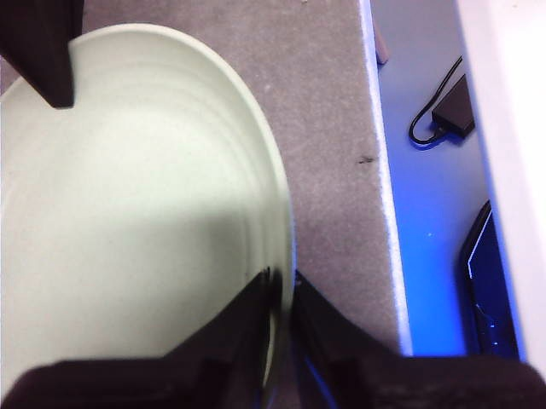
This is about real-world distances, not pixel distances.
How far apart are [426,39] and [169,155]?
106.0cm

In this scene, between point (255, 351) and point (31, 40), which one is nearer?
point (255, 351)

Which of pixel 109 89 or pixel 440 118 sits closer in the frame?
pixel 109 89

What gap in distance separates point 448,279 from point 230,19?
0.809 meters

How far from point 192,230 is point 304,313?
0.315 ft

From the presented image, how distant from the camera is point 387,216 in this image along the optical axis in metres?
0.211

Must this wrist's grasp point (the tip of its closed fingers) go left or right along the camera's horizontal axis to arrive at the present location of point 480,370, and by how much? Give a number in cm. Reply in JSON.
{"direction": "right", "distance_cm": 2.7}

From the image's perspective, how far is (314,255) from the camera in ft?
0.728

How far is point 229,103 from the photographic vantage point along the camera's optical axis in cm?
16.4

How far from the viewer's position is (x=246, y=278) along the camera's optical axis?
169 millimetres

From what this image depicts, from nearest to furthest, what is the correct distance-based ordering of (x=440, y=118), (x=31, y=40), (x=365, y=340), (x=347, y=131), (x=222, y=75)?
(x=365, y=340) → (x=222, y=75) → (x=31, y=40) → (x=347, y=131) → (x=440, y=118)

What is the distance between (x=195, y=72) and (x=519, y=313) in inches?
7.21

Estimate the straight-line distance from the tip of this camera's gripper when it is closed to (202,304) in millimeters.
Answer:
67

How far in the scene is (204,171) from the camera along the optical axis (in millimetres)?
183

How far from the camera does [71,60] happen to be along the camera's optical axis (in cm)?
19.5

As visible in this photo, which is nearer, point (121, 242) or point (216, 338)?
point (216, 338)

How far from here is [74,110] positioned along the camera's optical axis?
204 millimetres

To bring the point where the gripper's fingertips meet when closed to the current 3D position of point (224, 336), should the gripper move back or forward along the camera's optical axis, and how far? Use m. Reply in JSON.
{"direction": "back", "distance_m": 0.036}

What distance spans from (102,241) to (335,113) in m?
0.151

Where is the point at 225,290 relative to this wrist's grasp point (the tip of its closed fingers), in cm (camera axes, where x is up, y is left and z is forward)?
(-0.9, 2.5, 5.1)

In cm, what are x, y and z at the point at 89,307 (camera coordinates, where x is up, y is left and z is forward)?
(-5.1, 9.5, 19.3)

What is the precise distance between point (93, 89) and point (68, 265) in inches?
3.58

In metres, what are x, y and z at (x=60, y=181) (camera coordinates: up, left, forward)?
(0.012, 0.117, 0.207)

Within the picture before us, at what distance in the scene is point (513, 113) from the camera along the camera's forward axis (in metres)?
0.199

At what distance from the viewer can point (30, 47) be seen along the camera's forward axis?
182mm

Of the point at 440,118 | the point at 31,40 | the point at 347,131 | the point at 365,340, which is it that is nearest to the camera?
the point at 365,340

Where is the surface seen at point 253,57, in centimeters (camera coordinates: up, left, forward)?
(10.4, 1.8, 27.4)
